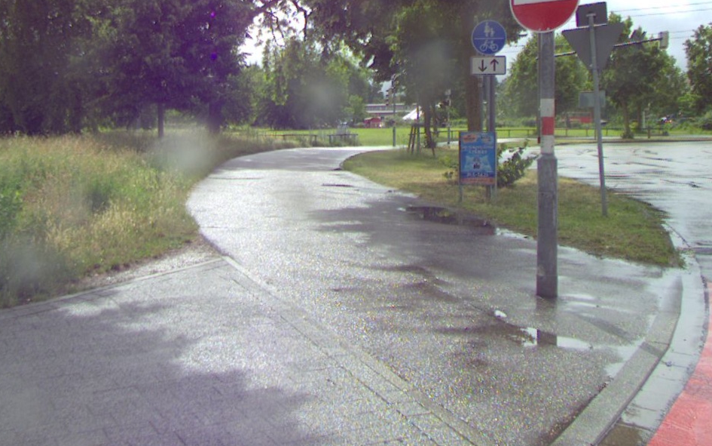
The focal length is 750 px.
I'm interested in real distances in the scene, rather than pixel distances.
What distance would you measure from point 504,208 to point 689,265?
140 inches

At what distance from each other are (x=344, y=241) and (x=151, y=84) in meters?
18.1

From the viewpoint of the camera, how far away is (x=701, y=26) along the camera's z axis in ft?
217

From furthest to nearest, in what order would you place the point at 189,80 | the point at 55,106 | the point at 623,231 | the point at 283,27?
the point at 283,27 > the point at 55,106 > the point at 189,80 > the point at 623,231

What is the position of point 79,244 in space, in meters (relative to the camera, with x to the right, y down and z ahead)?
(-2.98, 0.26, 7.82)

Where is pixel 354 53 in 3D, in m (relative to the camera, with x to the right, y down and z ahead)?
(-0.08, -8.47, 39.29)

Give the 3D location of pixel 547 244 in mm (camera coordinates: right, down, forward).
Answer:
(2171, 206, 9418)

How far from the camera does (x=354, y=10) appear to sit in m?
15.3

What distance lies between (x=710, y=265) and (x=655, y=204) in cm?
502

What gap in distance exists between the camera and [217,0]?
24.9 metres

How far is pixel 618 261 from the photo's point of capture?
28.7 feet

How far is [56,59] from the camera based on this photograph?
89.8 feet

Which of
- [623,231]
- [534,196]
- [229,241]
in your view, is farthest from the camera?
[534,196]

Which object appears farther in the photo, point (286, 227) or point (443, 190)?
point (443, 190)

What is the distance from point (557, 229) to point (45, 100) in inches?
969

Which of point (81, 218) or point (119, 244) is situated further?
point (81, 218)

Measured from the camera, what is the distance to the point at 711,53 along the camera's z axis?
220 feet

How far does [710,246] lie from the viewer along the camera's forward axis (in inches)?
383

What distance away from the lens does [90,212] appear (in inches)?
398

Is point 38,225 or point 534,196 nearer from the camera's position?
point 38,225

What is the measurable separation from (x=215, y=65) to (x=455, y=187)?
46.5 ft

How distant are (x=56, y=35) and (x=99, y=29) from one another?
16.9 ft

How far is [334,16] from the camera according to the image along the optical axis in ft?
46.6
